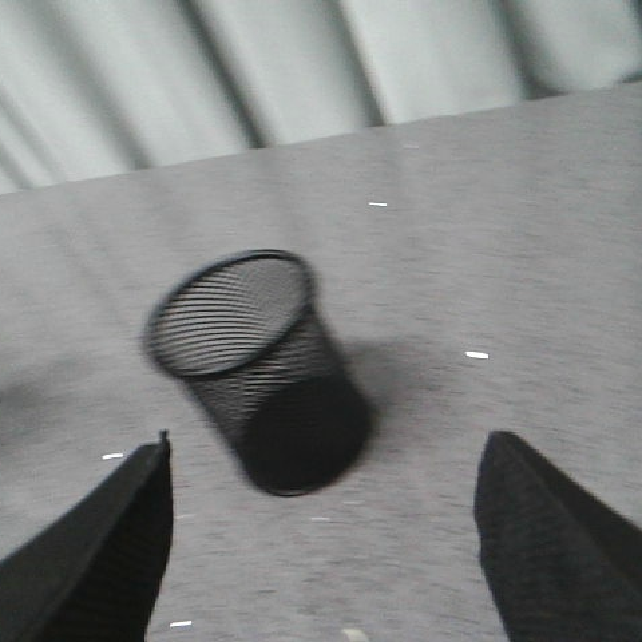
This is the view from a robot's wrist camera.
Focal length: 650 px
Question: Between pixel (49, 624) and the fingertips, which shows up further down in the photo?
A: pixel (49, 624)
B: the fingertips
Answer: A

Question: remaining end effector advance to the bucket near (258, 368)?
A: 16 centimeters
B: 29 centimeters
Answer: A

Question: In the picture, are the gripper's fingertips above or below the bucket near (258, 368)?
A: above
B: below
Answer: B

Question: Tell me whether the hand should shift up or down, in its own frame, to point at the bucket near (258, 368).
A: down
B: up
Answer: A

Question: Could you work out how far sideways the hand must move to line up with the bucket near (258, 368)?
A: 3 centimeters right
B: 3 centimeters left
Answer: B

